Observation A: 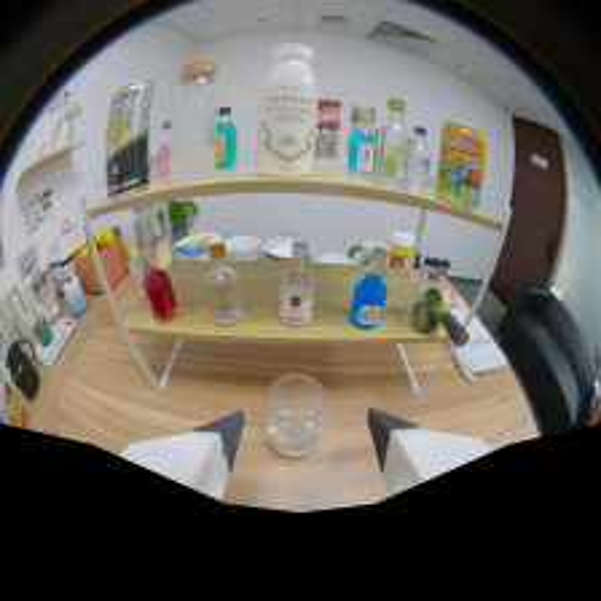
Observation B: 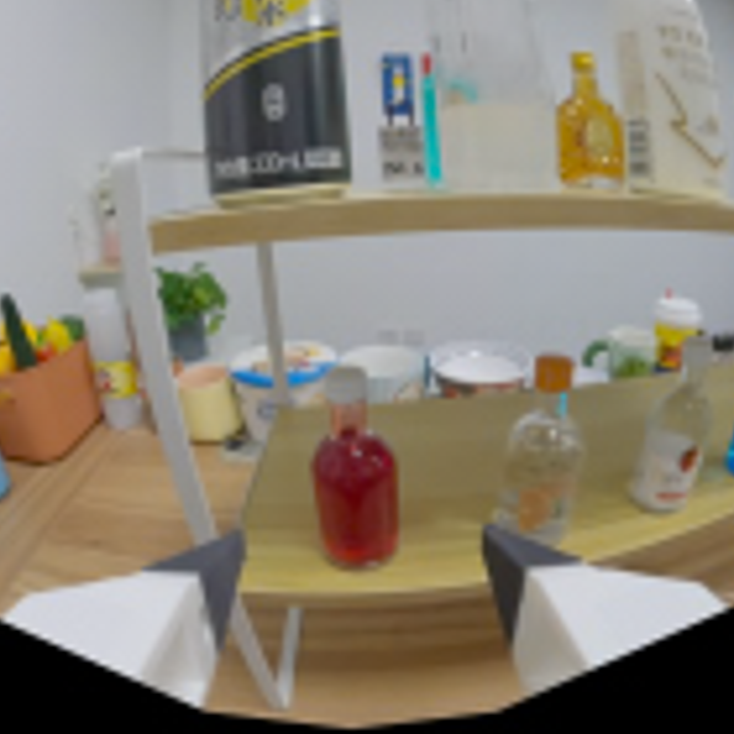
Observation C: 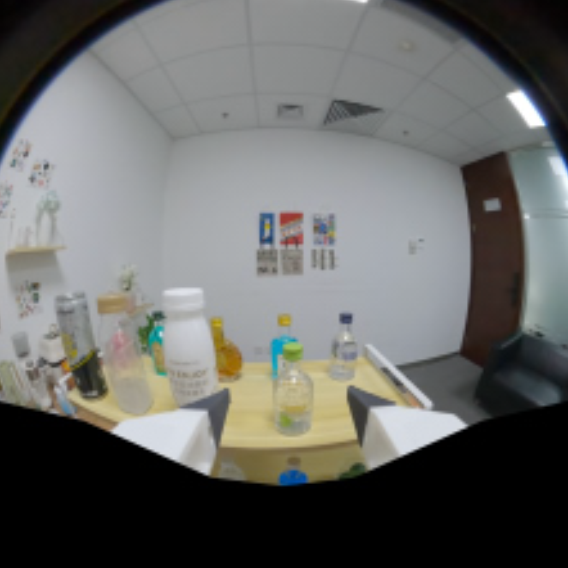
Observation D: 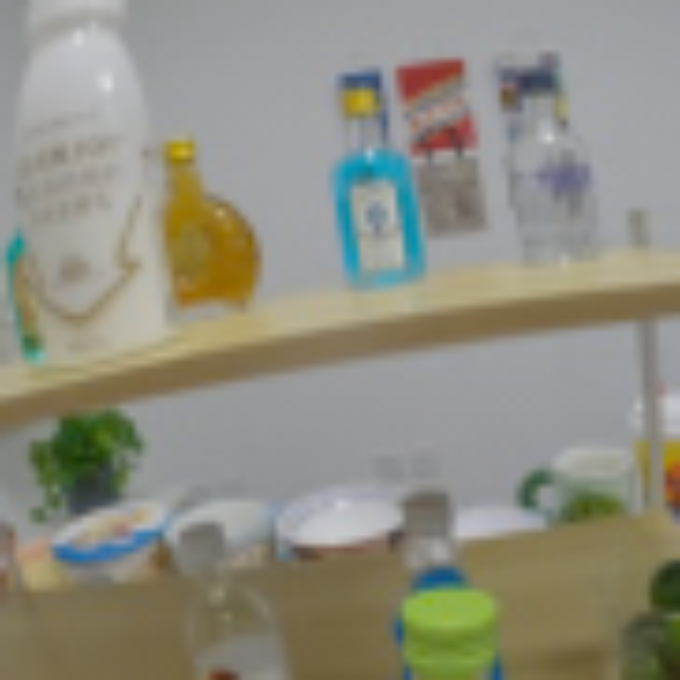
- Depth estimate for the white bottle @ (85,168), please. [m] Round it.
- ~0.2 m.
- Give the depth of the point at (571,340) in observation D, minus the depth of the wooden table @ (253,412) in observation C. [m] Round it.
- 1.7 m.
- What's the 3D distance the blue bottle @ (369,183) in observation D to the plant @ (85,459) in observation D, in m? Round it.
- ~1.3 m.
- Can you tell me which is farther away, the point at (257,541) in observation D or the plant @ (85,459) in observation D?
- The plant @ (85,459) in observation D.
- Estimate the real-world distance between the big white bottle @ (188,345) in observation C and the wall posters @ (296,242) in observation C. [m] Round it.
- ~1.9 m.
